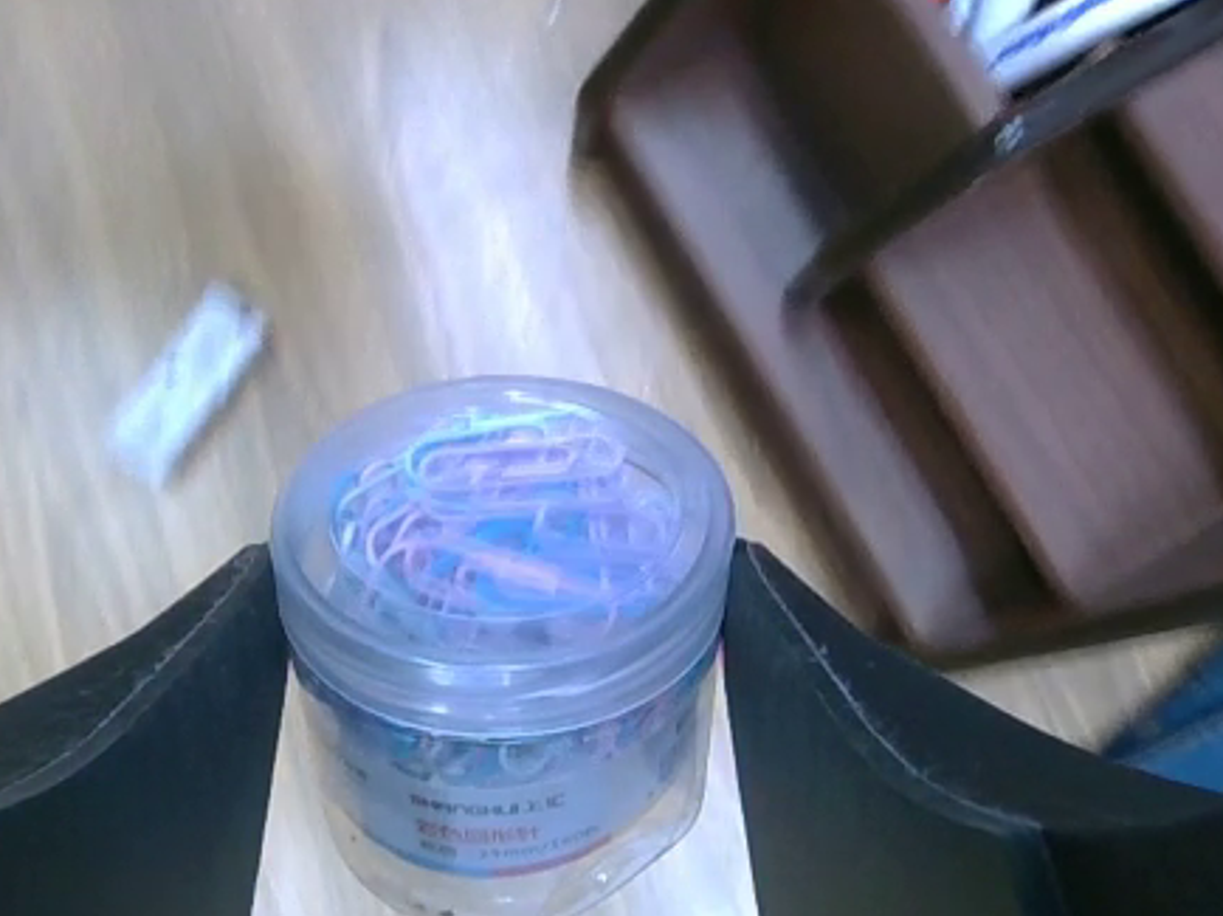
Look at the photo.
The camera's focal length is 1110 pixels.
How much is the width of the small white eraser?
Roughly 2.5 cm
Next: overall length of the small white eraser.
Roughly 6.0 cm
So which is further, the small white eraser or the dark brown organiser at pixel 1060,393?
The small white eraser
